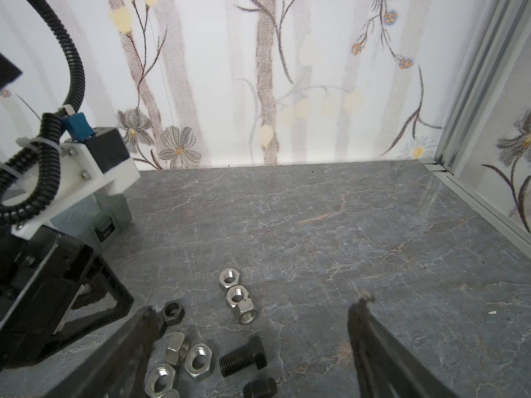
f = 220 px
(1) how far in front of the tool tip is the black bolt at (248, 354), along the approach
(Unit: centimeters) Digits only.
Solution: 5.7
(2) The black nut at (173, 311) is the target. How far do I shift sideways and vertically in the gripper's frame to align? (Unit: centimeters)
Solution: 8.4 left and 13.7 down
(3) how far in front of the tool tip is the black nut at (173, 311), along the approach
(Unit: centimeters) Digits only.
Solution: 10.8
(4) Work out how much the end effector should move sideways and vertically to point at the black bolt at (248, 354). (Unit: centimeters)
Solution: 0.1 right and 12.3 down
